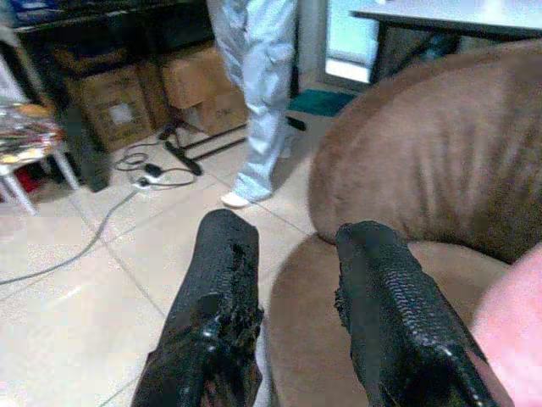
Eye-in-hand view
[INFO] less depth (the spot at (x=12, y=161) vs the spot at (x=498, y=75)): The spot at (x=498, y=75).
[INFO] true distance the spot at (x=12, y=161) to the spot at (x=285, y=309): 1.261 m.
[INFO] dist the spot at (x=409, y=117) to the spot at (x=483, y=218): 0.220 m.
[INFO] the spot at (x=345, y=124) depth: 0.596 m.
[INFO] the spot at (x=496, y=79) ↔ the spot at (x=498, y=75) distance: 0.008 m.
